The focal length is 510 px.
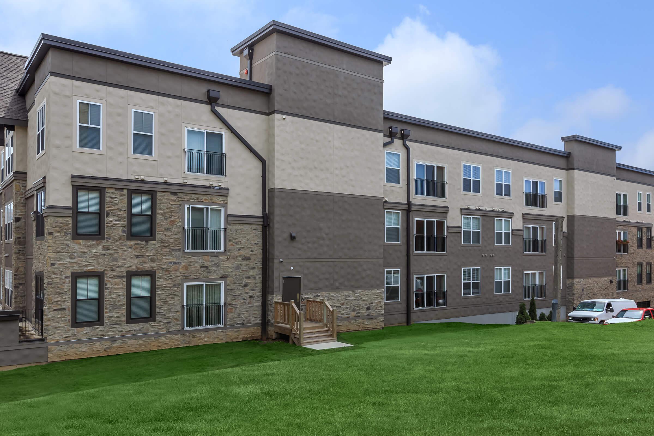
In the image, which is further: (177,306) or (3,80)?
(3,80)

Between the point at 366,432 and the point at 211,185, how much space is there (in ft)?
45.3

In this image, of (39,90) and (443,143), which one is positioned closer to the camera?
(39,90)

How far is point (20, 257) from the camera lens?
22.8m

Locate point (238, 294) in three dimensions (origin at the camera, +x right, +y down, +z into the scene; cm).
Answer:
(-364, 314, 2105)

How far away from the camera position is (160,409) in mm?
10352

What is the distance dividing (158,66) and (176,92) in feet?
3.74

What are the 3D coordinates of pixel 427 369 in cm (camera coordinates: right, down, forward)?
(258, 391, 1323)

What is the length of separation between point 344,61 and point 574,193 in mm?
21222

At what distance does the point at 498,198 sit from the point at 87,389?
2549cm

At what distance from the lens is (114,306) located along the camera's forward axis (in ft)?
59.9

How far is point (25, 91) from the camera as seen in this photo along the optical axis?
72.7 feet

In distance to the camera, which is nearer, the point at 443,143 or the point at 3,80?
the point at 3,80

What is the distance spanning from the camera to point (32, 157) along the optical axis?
20.7 m

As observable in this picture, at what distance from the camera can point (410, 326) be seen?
85.3 feet

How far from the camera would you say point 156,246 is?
19.2 meters

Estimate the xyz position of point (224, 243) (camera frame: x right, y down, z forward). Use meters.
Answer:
(-4.13, 1.04, 20.78)

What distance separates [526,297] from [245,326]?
2012cm

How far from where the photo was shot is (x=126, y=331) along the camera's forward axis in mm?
18391

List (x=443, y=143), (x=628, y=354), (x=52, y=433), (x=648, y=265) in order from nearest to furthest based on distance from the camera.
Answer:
(x=52, y=433) → (x=628, y=354) → (x=443, y=143) → (x=648, y=265)

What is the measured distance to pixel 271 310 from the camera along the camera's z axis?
849 inches

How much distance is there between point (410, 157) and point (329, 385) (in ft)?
58.4

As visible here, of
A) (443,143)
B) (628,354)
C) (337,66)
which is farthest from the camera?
(443,143)
